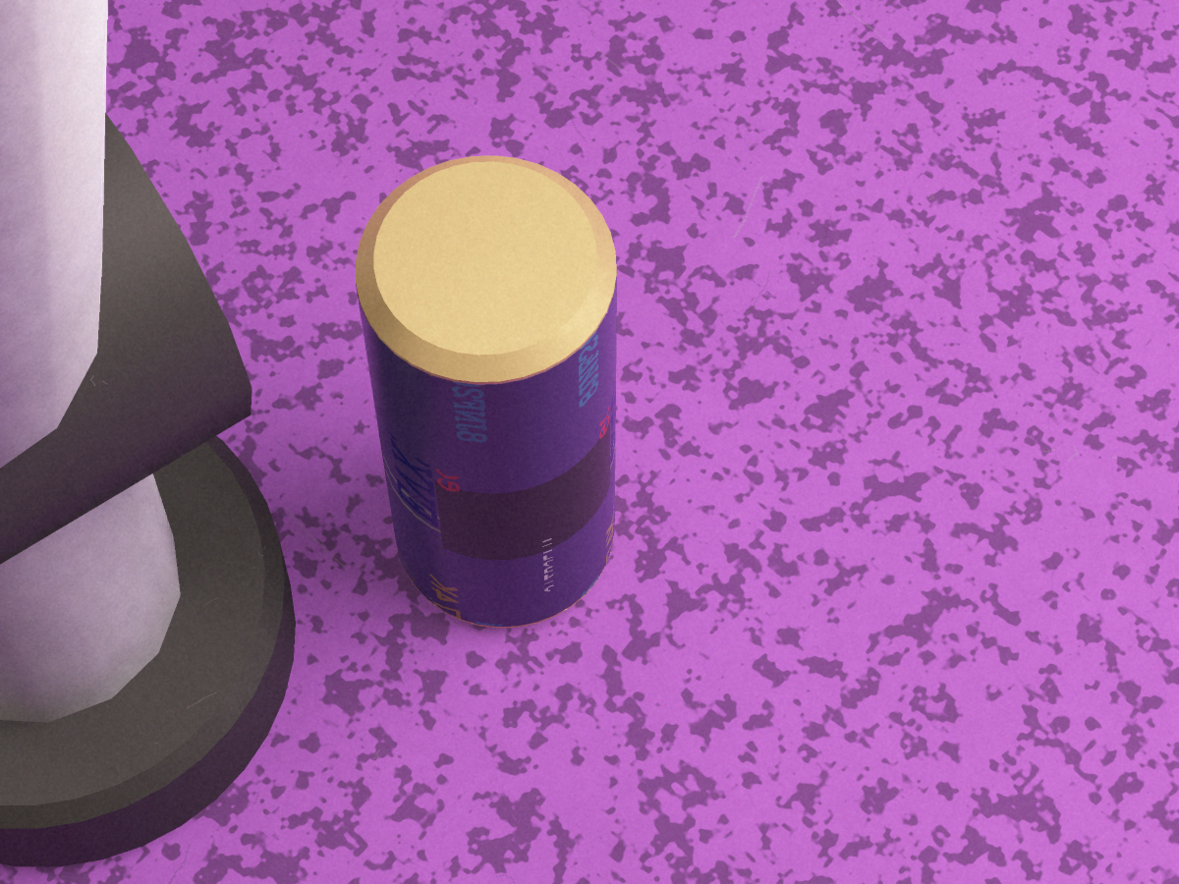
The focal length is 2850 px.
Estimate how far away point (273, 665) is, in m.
0.651
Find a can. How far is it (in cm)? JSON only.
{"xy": [494, 384], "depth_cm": 56.7}
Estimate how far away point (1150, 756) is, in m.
0.668
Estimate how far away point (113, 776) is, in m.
0.630
